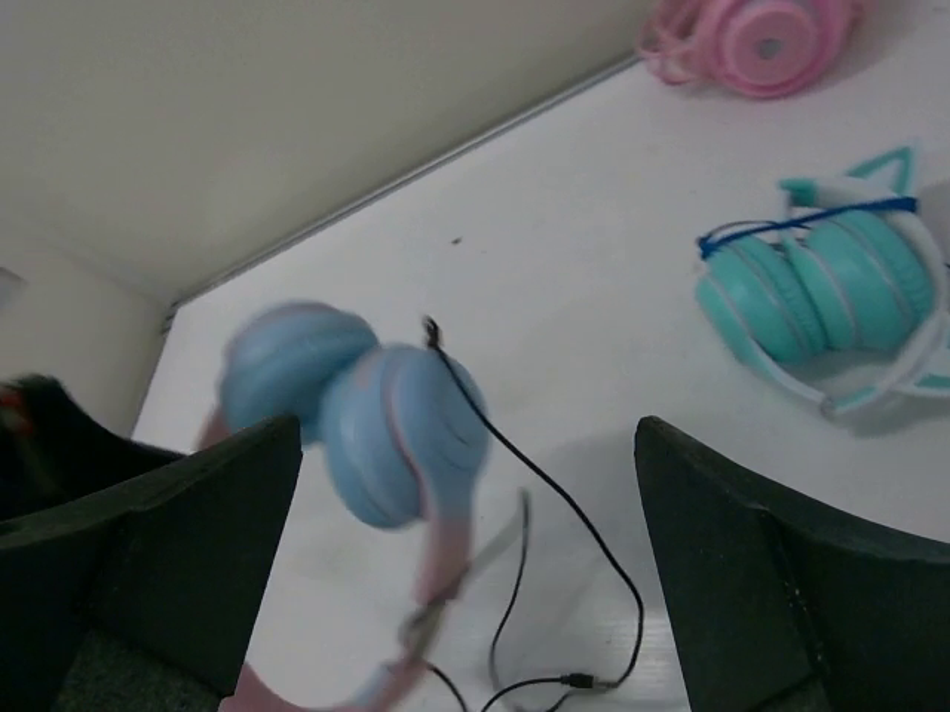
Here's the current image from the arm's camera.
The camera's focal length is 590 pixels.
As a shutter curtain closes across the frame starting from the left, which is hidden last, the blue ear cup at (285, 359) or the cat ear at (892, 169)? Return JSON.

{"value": "the cat ear"}

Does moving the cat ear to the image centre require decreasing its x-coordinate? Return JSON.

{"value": "yes"}

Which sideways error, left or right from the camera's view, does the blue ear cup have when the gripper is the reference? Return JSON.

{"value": "left"}

